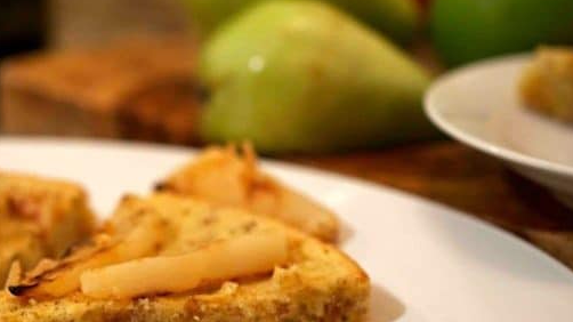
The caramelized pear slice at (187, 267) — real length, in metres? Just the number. 0.053
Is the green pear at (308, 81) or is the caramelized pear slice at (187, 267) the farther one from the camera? green pear
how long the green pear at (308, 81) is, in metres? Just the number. 0.081
